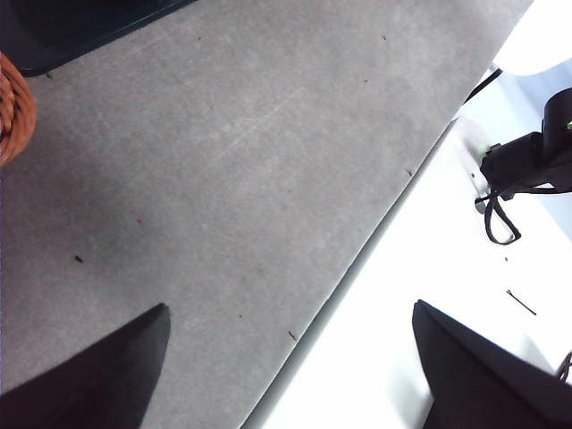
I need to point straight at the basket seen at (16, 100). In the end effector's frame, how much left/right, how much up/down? 0.135 m left, 0.054 m up
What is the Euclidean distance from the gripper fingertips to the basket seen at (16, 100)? 0.176 m
